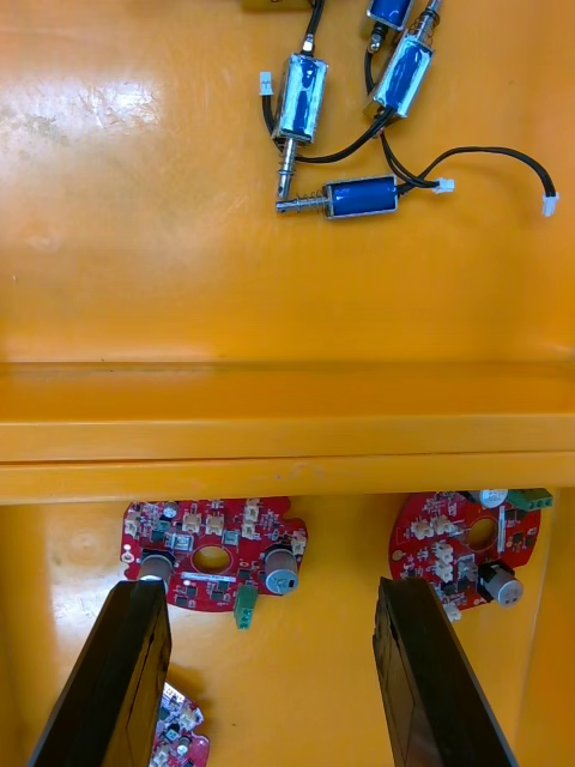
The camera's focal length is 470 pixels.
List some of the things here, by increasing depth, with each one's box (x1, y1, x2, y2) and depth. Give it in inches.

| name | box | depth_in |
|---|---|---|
| blue solenoid | [365, 0, 442, 117] | 7.2 |
| blue solenoid | [272, 41, 328, 200] | 7.3 |
| blue solenoid | [277, 175, 399, 219] | 7.8 |
| yellow plastic bin | [0, 0, 575, 767] | 8.6 |
| red circuit board | [121, 497, 307, 612] | 9.1 |
| red circuit board | [389, 493, 540, 611] | 9.3 |
| red circuit board | [150, 683, 210, 767] | 10.3 |

